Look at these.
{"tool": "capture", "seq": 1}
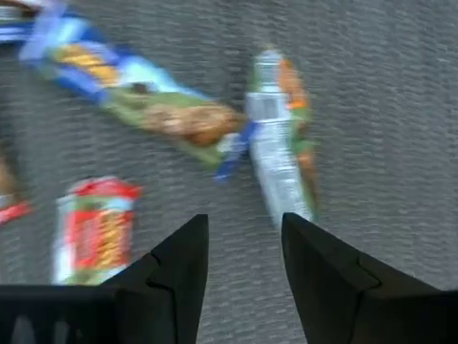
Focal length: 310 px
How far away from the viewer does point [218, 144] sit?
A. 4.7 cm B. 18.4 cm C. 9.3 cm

B. 18.4 cm

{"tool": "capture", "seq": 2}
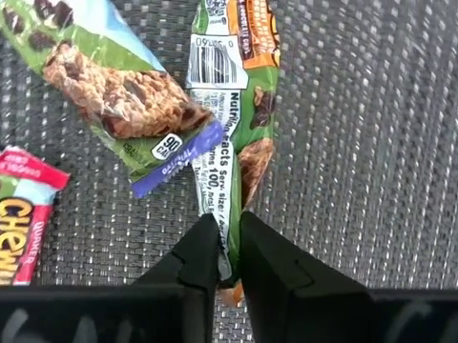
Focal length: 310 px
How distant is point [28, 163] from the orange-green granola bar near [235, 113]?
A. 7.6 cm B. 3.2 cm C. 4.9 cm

A. 7.6 cm

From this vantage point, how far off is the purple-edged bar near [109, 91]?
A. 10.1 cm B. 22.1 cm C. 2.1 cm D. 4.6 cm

A. 10.1 cm

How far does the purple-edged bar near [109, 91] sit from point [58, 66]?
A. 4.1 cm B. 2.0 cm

B. 2.0 cm

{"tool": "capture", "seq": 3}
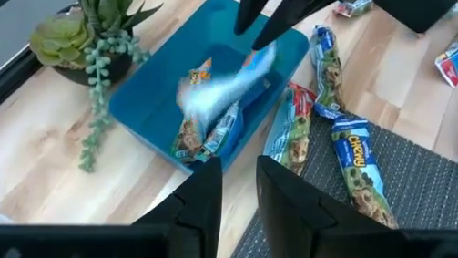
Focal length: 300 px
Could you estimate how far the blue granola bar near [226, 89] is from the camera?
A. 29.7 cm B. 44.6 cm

A. 29.7 cm

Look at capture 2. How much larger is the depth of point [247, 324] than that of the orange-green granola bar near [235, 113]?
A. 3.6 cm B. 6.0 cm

A. 3.6 cm

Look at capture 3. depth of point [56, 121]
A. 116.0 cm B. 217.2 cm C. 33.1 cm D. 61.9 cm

C. 33.1 cm

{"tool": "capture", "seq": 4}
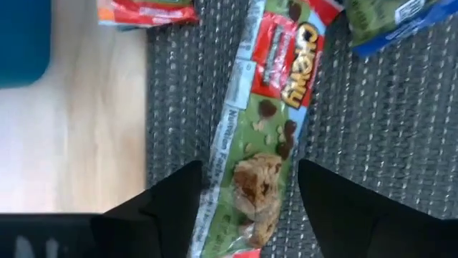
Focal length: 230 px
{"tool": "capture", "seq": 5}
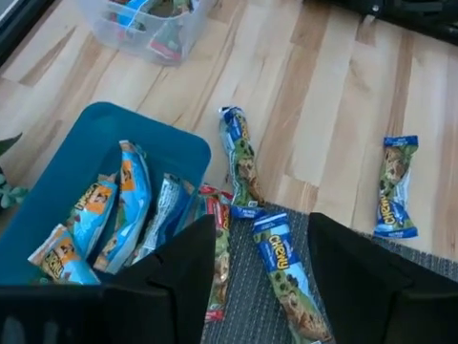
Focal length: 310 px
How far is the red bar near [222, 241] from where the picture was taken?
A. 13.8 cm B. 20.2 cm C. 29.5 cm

C. 29.5 cm

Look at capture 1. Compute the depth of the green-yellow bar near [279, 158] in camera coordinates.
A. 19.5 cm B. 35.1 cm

A. 19.5 cm

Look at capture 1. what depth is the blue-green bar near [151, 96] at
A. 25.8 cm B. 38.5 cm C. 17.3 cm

C. 17.3 cm

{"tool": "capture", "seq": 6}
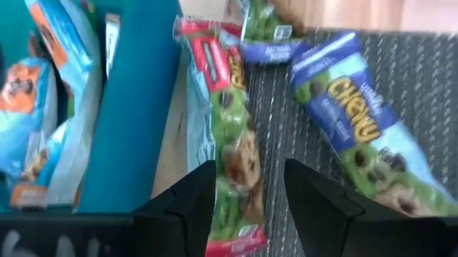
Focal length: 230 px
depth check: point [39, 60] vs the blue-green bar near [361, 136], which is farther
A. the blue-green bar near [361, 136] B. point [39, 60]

B. point [39, 60]

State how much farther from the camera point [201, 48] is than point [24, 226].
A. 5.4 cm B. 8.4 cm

B. 8.4 cm

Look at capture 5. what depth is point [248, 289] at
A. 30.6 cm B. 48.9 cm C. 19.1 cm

A. 30.6 cm

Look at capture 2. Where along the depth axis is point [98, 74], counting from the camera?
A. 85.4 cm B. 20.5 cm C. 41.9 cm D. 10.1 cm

D. 10.1 cm

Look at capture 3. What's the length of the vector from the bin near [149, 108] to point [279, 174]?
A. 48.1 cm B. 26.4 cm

B. 26.4 cm

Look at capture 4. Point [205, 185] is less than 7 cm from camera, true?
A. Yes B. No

B. No

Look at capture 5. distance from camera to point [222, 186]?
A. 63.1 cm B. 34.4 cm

B. 34.4 cm

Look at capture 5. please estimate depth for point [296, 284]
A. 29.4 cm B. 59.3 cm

A. 29.4 cm

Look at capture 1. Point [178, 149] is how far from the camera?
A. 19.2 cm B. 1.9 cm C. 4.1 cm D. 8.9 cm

A. 19.2 cm

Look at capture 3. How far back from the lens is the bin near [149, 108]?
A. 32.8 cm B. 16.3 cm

A. 32.8 cm

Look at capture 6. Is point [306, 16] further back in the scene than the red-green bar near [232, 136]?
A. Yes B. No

A. Yes

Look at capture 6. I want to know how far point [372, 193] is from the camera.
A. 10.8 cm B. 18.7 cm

A. 10.8 cm

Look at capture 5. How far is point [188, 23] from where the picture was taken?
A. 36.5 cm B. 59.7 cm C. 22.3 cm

A. 36.5 cm

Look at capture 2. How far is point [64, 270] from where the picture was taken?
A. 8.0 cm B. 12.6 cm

B. 12.6 cm

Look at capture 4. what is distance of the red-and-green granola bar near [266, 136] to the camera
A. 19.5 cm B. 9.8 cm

B. 9.8 cm

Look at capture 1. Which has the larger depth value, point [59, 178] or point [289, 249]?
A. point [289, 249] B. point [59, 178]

B. point [59, 178]

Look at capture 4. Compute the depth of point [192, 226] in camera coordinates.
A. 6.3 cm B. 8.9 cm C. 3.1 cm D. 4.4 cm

B. 8.9 cm

